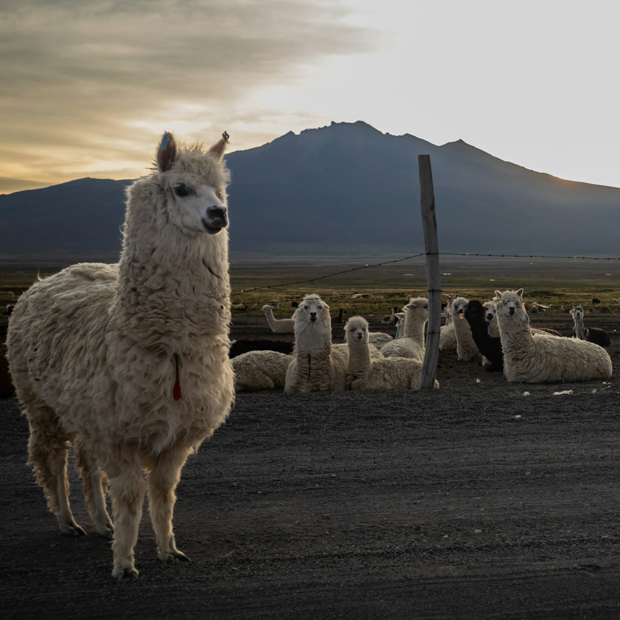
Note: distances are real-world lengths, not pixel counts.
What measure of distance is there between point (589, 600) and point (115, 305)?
3.10 metres

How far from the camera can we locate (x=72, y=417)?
14.9ft

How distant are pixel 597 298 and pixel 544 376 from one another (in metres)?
33.8

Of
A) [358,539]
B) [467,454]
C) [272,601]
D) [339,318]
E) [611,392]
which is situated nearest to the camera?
[272,601]

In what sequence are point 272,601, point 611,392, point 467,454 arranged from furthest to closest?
point 611,392 → point 467,454 → point 272,601

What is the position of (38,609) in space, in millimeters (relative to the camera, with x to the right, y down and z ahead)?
(-1402, 1549, 3869)

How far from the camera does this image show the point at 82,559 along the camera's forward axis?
4.59 meters

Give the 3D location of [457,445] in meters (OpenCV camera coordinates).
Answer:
(1.35, 1.25, 6.89)

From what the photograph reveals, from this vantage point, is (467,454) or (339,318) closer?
(467,454)

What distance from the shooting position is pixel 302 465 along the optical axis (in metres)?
6.31

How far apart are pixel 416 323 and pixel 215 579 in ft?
37.4

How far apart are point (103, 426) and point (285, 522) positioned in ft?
4.78

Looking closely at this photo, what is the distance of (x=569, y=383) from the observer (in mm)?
12367

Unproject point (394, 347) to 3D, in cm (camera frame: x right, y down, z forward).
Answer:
(158, 70, 1405)

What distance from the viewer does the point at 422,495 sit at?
18.1 ft

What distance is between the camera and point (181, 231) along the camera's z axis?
4.33 meters

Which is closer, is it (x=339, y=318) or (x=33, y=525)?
(x=33, y=525)

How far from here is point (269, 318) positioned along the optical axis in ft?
74.5

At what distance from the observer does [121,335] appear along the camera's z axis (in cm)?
437

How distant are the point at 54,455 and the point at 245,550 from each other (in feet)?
5.23

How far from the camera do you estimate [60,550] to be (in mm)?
4738

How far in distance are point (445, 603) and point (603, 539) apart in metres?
1.38

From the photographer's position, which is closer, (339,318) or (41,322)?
(41,322)
